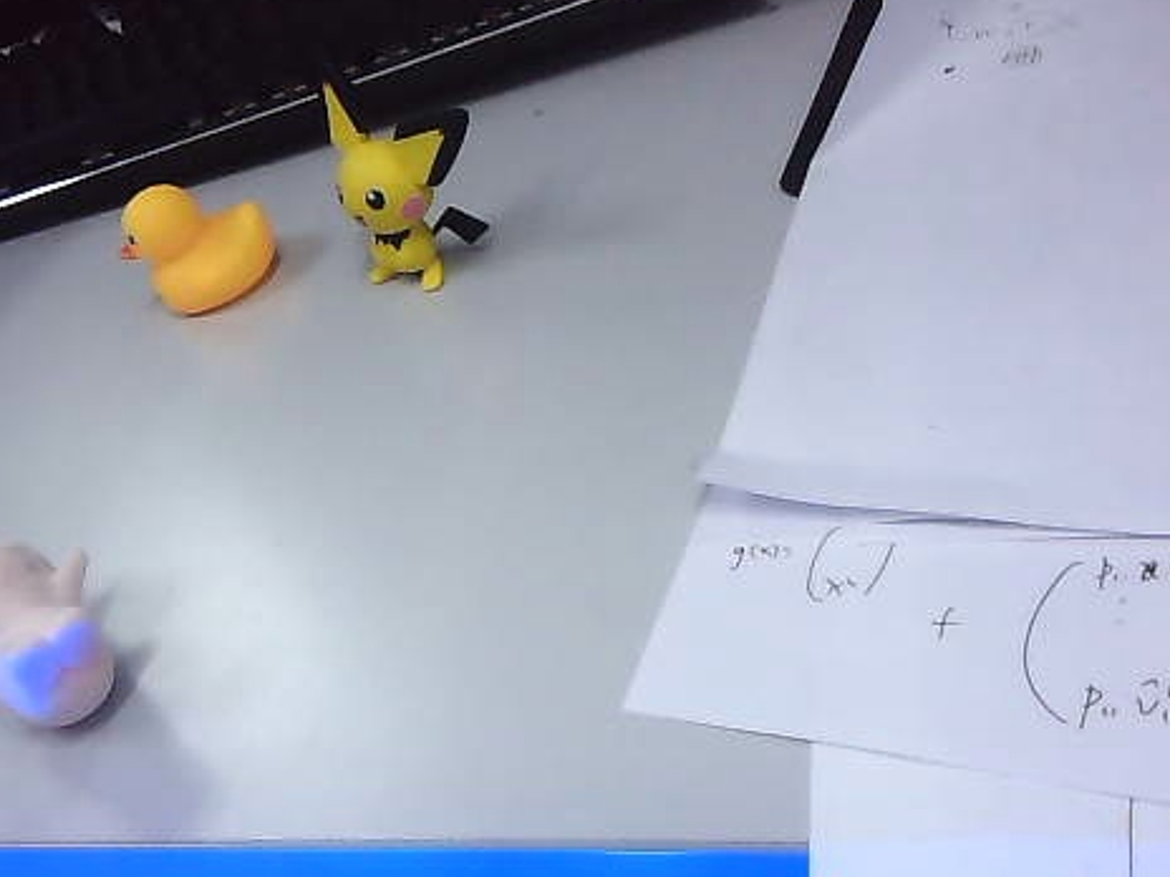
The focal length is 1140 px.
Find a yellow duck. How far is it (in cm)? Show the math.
Position in the image: (213, 255)
Edges: (125, 238), (268, 269)
Apparent span = sqrt((268 - 125)^2 + (269 - 238)^2) = 146 px
Actual span: about 5.1 cm
Distance = focal length * actual span / apparent span = 1140 * 5.1 / 146 = 39.8 cm
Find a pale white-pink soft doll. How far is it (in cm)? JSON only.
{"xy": [11, 613], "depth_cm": 27.6}
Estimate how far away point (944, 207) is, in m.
0.333
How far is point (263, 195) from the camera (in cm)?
49.1
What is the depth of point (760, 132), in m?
0.401
